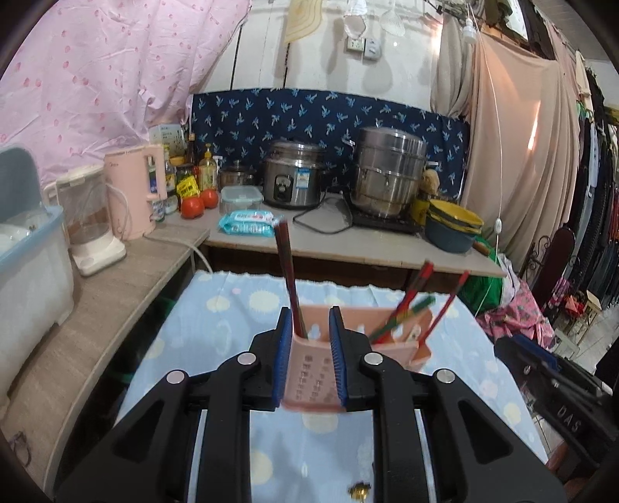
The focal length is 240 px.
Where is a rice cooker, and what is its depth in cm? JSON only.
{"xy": [294, 173], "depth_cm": 84.7}
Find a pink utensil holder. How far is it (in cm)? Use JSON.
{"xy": [313, 367], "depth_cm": 22.9}
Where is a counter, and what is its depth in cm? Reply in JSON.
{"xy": [347, 248], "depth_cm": 69.2}
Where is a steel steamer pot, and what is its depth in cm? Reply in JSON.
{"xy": [388, 170], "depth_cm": 76.0}
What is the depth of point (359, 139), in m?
0.796
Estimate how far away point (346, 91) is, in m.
1.021
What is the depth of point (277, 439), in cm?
22.8
